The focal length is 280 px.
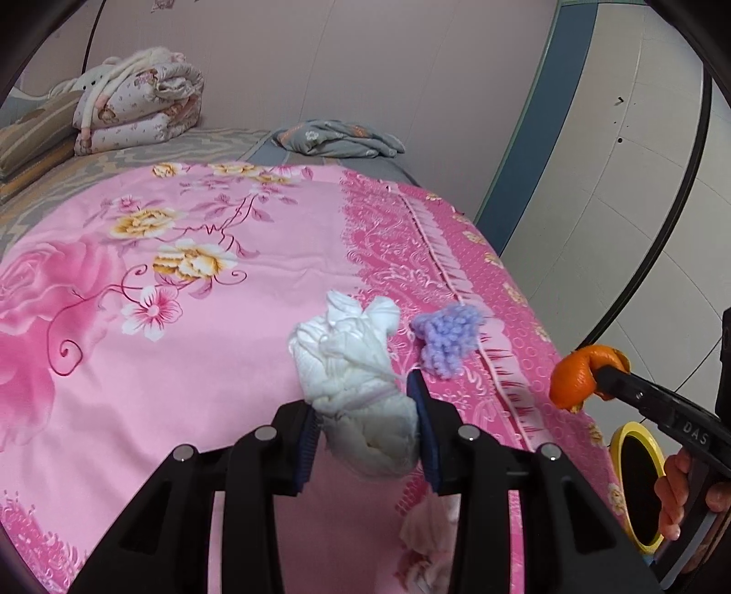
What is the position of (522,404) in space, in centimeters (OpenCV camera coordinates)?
(15.1, 9.0, 23.0)

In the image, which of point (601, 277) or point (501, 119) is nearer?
point (601, 277)

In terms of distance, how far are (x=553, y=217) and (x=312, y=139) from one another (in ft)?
3.554

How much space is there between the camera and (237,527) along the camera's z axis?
0.138 feet

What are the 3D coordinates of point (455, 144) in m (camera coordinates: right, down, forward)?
(0.517, -0.960, 1.355)

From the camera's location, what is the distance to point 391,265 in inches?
13.63

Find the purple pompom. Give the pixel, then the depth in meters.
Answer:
(446,341), 0.215 meters

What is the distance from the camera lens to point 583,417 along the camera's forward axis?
24.2 centimetres

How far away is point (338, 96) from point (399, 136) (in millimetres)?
412

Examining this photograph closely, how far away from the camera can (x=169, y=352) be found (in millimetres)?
179

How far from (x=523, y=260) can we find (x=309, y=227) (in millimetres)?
1242

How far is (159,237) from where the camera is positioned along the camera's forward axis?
26.9cm

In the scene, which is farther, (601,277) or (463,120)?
(463,120)

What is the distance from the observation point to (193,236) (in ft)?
0.944

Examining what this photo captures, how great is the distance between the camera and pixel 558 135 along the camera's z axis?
0.939m

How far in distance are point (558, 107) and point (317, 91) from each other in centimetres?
127.4

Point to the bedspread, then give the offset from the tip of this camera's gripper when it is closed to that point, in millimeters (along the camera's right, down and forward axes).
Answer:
[192,366], offset (-129, 6, 48)

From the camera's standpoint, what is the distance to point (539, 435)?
0.206 m

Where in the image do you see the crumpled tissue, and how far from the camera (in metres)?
(361, 389), 0.091 metres

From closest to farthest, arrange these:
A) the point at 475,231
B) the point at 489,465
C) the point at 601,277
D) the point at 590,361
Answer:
the point at 489,465
the point at 590,361
the point at 475,231
the point at 601,277
